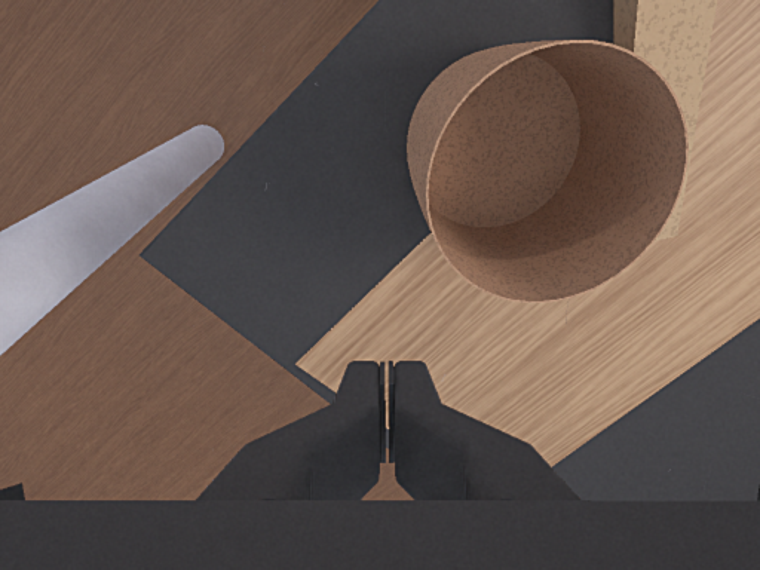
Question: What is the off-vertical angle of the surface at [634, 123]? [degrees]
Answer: 1

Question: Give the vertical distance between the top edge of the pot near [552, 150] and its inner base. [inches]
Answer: 4.3

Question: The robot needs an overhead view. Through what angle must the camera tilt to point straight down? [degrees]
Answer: 26

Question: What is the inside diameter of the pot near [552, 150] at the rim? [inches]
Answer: 4.9

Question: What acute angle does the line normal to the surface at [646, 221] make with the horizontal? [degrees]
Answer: 0

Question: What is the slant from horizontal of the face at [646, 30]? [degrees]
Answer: 10

